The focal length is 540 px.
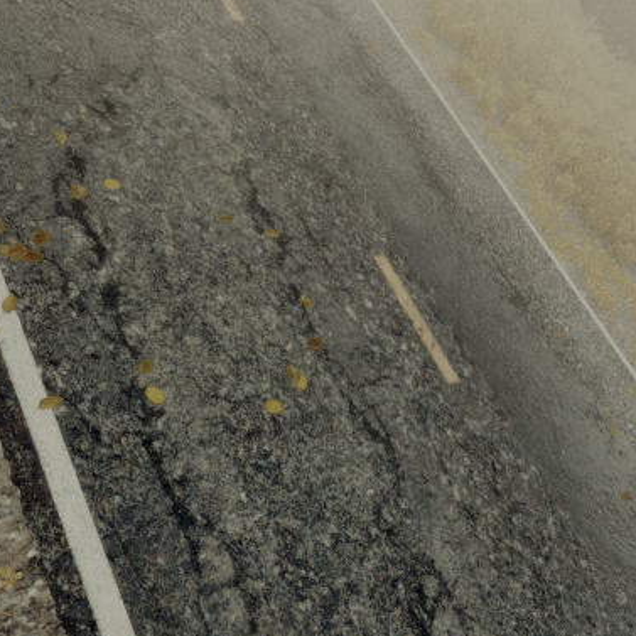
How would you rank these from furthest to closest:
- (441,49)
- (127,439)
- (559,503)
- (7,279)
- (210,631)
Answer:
(441,49), (559,503), (7,279), (127,439), (210,631)

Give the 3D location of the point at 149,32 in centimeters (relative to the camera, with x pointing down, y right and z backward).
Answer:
(-289, -178, -587)

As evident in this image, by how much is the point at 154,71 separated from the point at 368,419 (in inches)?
157

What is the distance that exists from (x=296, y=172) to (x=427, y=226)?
5.76 feet

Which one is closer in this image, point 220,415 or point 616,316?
point 220,415

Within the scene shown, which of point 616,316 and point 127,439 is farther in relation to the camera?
point 616,316

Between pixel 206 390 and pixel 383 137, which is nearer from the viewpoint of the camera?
pixel 206 390

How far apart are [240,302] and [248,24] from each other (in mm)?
4238

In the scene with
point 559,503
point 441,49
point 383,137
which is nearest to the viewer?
point 559,503

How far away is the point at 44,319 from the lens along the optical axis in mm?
3542

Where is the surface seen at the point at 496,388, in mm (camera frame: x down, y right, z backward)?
(754, 1773, -5622)

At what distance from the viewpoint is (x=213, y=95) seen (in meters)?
5.85

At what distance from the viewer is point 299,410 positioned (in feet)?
13.7

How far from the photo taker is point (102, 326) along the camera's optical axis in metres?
3.72

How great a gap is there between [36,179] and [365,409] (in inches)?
125

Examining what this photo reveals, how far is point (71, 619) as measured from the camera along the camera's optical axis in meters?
2.69

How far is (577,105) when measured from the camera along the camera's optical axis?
12.0 metres

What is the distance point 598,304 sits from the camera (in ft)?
27.6

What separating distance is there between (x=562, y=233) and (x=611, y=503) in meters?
4.94

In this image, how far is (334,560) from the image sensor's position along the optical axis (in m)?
3.60

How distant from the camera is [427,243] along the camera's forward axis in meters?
6.45

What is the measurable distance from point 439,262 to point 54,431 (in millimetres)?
4554

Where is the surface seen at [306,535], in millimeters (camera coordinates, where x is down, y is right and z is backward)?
(1526, -87, -3602)
